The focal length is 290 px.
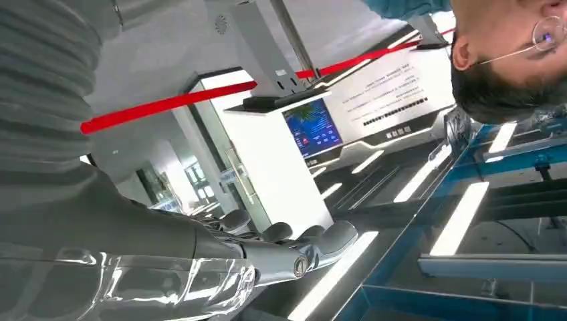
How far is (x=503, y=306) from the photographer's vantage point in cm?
163.5

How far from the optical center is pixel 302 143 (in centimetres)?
536.9

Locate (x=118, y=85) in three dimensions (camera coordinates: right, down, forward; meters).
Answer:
(-1.395, -0.656, 2.429)

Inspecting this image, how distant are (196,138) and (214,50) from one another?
3.849ft

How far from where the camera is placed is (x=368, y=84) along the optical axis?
549.1 centimetres

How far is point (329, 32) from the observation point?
143.50 inches

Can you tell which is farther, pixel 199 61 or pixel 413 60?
pixel 413 60

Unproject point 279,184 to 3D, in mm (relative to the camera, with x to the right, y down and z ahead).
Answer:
(-44, 247, 3328)

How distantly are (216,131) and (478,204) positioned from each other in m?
2.638

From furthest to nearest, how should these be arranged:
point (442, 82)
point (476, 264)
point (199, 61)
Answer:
point (442, 82)
point (199, 61)
point (476, 264)

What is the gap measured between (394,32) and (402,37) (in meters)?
0.174

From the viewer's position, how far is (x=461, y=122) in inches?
145.29

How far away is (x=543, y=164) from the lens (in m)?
2.772

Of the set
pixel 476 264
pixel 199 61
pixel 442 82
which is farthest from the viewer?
pixel 442 82

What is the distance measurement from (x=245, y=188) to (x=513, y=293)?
2.460 metres

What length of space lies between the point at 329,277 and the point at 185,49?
2.378 metres

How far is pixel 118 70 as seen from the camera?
2.239m

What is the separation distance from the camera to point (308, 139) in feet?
17.839

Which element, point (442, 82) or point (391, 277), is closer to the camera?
point (391, 277)

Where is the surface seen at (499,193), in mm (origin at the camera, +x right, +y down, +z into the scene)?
(2047, 294, 2722)

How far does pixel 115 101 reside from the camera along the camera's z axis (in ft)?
8.670

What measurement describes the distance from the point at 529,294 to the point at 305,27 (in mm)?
2971

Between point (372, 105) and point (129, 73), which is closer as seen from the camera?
point (129, 73)
